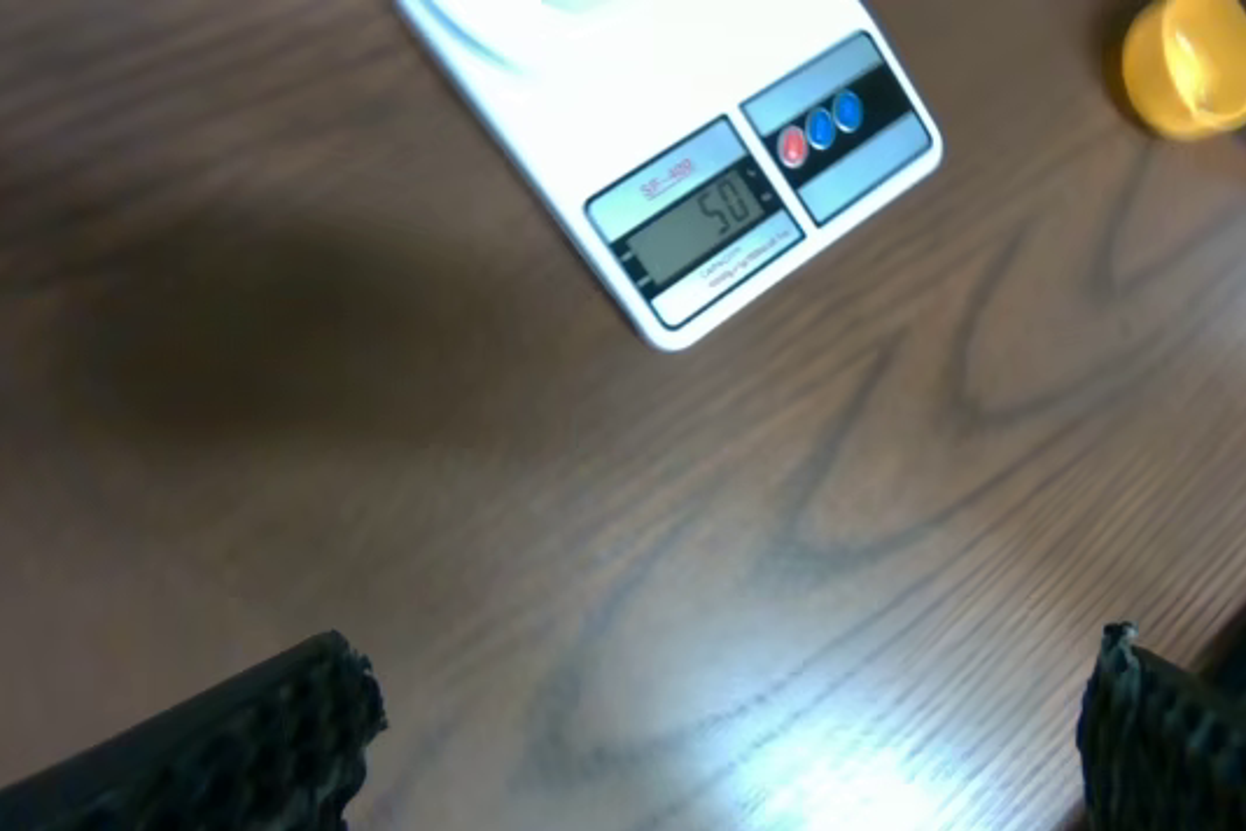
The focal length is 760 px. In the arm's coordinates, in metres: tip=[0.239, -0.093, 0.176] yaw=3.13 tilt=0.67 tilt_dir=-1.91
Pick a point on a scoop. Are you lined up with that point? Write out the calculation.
Scoop: at (1198, 82)
Going straight down, the gripper lands at: (605, 600)
Offset right in the image ≈ 0.256 m
Offset up in the image ≈ 0.229 m
Image right, in the arm's axes = (cos(yaw), sin(yaw)) = (cos(3.13), sin(3.13)) = (-1.000, 0.012)
Image up, in the arm's axes = (-sin(yaw), cos(yaw)) = (-0.012, -1.000)
Move = offset right × image right + offset up × image up = 0.256 × (-1.000, 0.012) + 0.229 × (-0.012, -1.000) = (-0.259, -0.226) m
New position = tip + move = (0.239, -0.093) + (-0.259, -0.226) = (-0.020, -0.319) m
Distance to move = √((-0.259)² + (-0.226)²) = 0.344 m
Lined up (within 0.02 m)? 0.344 ≥ 0.02, so no
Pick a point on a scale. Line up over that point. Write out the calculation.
Scale: at (710, 124)
Going straight down, the gripper lands at: (605, 600)
Offset right in the image ≈ 0.030 m
Offset up in the image ≈ 0.173 m
Image right, in the arm's axes = (cos(yaw), sin(yaw)) = (cos(3.13), sin(3.13)) = (-1.000, 0.012)
Image up, in the arm's axes = (-sin(yaw), cos(yaw)) = (-0.012, -1.000)
Move = offset right × image right + offset up × image up = 0.030 × (-1.000, 0.012) + 0.173 × (-0.012, -1.000) = (-0.032, -0.173) m
New position = tip + move = (0.239, -0.093) + (-0.032, -0.173) = (0.207, -0.266) m
Distance to move = √((-0.032)² + (-0.173)²) = 0.176 m
Lined up to begin with (within 0.02 m)? 0.176 ≥ 0.02, so no
